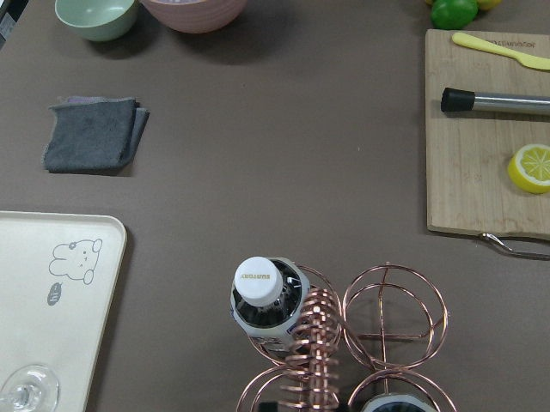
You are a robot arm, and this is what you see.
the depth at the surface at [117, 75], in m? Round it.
The depth is 0.64m.
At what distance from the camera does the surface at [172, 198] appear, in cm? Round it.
The camera is 54cm from the surface at [172, 198].
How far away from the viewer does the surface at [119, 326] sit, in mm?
469mm, roughly.
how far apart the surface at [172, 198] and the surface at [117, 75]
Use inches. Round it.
It comes to 10in.
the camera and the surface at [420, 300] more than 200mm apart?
Yes.
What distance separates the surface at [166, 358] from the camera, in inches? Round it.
I'd say 18in.
